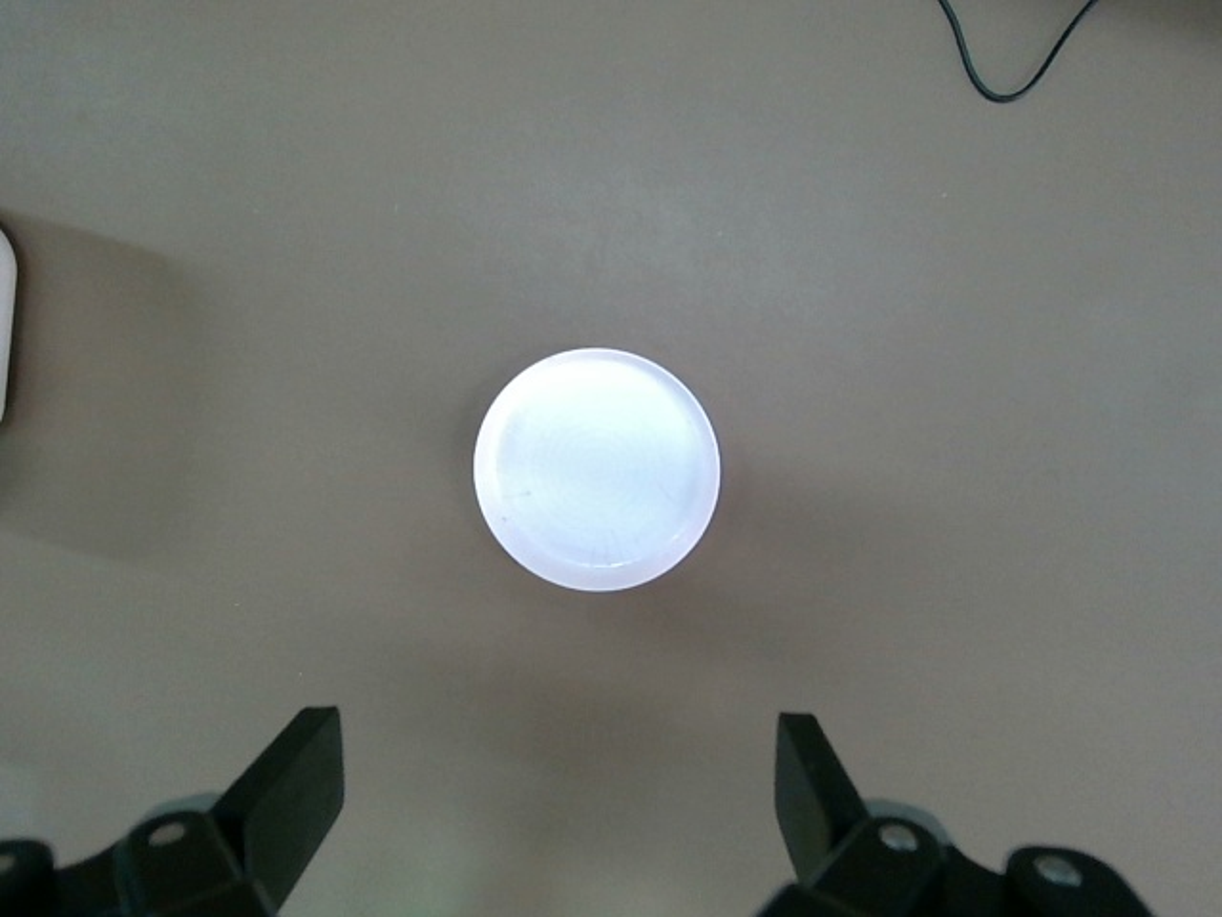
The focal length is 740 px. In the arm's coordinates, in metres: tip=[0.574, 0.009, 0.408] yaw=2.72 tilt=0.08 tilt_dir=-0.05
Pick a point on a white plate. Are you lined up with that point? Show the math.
White plate: pixel (596, 447)
Where the gripper would land: (636, 462)
Error right in the image ~ -0.030 m
Error up in the image ~ 0.012 m
Image right, in the arm's axes = (cos(yaw), sin(yaw)) = (cos(2.72), sin(2.72)) = (-0.912, 0.409)
Image up, in the arm's axes = (-sin(yaw), cos(yaw)) = (-0.409, -0.912)
Move = error right * image right + error up * image up = -0.030 * (-0.912, 0.409) + 0.012 * (-0.409, -0.912) = (0.022, -0.023) m
Target = tip + move = (0.574, 0.009) + (0.022, -0.023) = (0.596, -0.014) m
Length of the move = sqrt(0.022**2 + (-0.023)**2) = 0.032 m
Lined up (within 0.02 m)? 0.032 >= 0.02, so no
